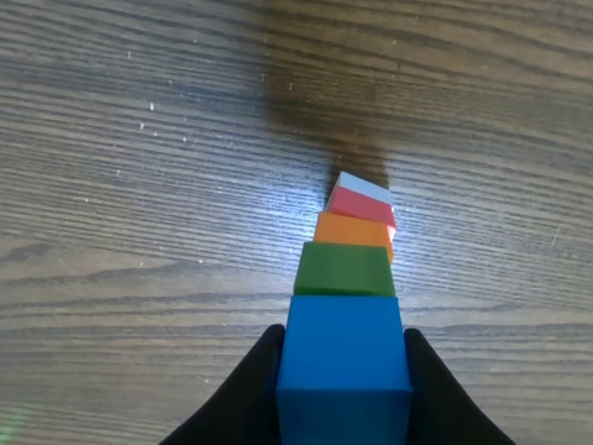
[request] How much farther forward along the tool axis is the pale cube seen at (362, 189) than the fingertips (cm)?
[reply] 9.7 cm.
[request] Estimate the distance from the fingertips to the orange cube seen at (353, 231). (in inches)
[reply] 2.1 in.
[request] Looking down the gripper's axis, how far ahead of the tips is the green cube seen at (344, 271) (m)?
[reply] 0.020 m.
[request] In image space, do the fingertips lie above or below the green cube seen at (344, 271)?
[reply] Below.
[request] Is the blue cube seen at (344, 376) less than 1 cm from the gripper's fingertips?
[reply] No.
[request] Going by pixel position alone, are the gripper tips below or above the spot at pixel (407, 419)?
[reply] Above.
